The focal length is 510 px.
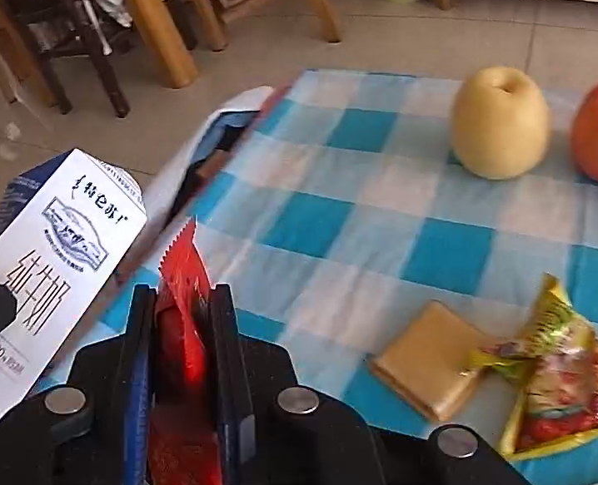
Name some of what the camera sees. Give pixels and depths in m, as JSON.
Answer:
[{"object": "yellow fruit", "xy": [499, 122], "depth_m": 0.329}, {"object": "cloth", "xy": [353, 205], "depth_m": 0.396}, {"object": "red snack wrapper", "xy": [186, 422], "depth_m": 0.097}, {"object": "yellow-red wrapper", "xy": [561, 380], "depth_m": 0.246}, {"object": "brown square packet", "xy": [428, 359], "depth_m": 0.291}]

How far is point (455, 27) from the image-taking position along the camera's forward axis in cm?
133.7

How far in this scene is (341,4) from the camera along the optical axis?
62.42 inches

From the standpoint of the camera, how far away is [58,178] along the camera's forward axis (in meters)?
0.211

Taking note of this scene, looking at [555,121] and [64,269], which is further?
[555,121]

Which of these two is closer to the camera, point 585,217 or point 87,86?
point 585,217

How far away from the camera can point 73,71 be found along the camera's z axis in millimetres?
1852

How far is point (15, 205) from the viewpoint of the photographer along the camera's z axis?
7.82 inches

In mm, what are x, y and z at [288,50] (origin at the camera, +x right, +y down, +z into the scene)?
(-19, -581, 1490)

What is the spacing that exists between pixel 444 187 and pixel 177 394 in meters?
0.325

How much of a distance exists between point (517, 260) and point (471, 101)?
11.3 centimetres

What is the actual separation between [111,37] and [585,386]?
1.496 m

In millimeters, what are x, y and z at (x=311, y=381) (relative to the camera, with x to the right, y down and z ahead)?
(10, 86, 310)

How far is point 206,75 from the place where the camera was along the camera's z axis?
1.521 metres

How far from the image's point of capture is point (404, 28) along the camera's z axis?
1395 mm

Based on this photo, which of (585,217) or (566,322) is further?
(585,217)

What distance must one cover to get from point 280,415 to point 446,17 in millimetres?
1538

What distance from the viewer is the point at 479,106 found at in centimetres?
33.4
